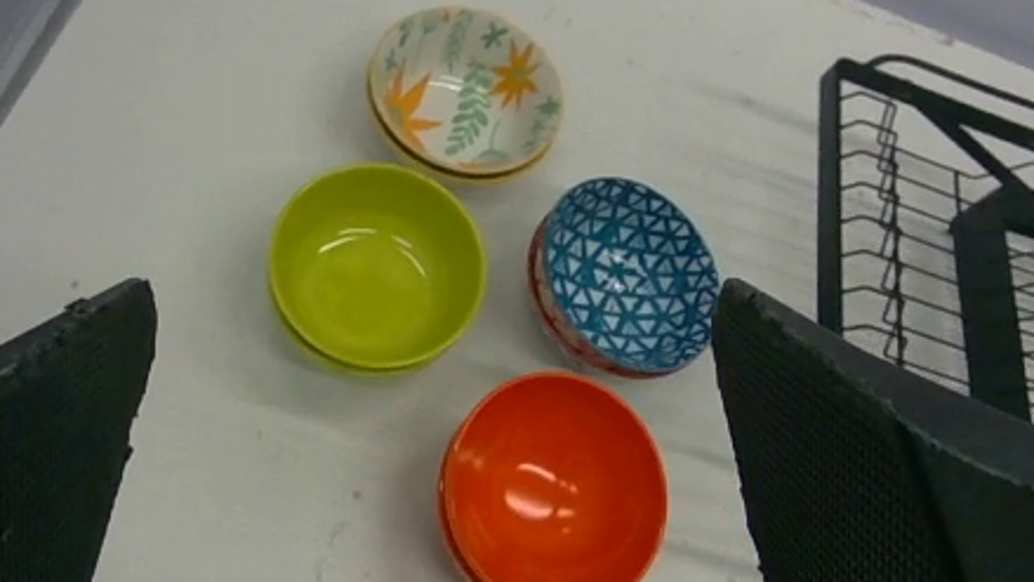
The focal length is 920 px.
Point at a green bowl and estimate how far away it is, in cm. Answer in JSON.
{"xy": [378, 255], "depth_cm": 52.3}
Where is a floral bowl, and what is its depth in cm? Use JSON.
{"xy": [467, 97], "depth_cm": 60.6}
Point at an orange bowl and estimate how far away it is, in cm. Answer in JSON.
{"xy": [557, 484], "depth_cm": 48.1}
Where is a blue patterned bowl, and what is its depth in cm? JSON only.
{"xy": [630, 267], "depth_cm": 57.1}
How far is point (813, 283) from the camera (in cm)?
63.8
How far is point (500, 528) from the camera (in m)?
0.464
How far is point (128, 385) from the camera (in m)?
0.137
